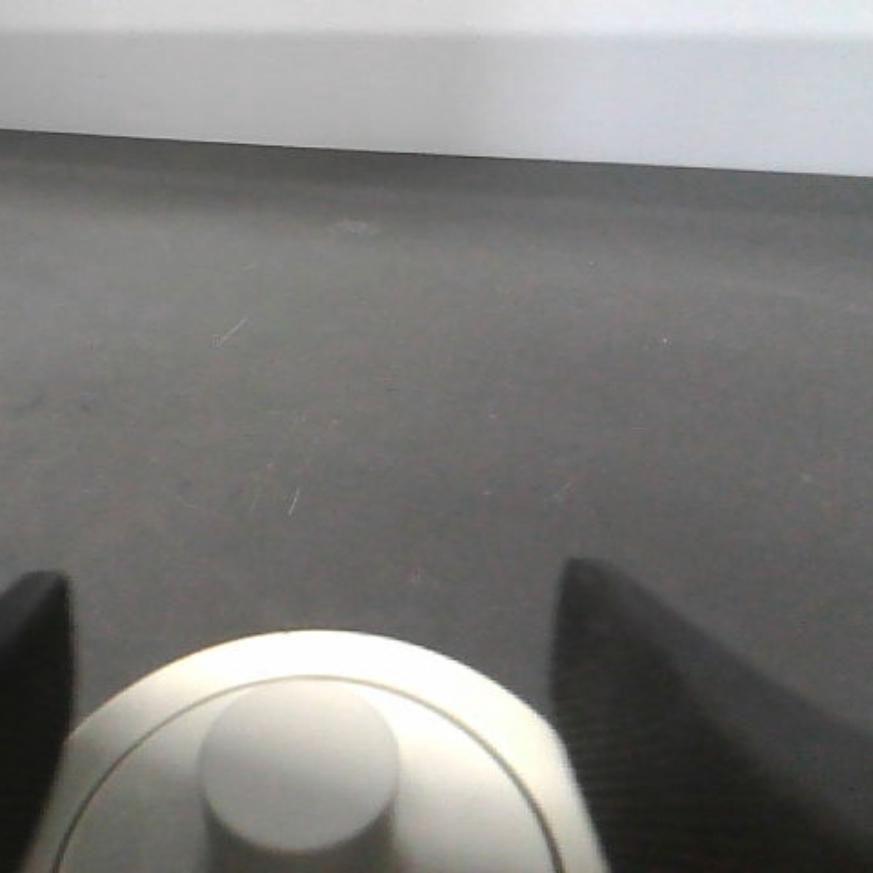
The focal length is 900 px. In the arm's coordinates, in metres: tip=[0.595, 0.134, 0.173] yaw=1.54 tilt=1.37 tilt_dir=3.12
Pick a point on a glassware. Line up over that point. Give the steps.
Glassware: pixel (302, 766)
Where the gripper would land: (313, 650)
Offset right in the image ≈ 0.000 m
Offset up in the image ≈ -0.026 m
Image right, in the arm's axes = (cos(yaw), sin(yaw)) = (cos(1.54), sin(1.54)) = (0.031, 1.000)
Image up, in the arm's axes = (-sin(yaw), cos(yaw)) = (-1.000, 0.031)
Move = offset right × image right + offset up × image up = 0.000 × (0.031, 1.000) + (-0.026) × (-1.000, 0.031) = (0.026, -0.001) m
Goal = tip + move = (0.595, 0.134) + (0.026, -0.001) = (0.621, 0.133) m
Length of the move = √(0.026² + (-0.001)²) = 0.026 m
Lined up before the move (within 0.02 m)? 0.026 ≥ 0.02, so no
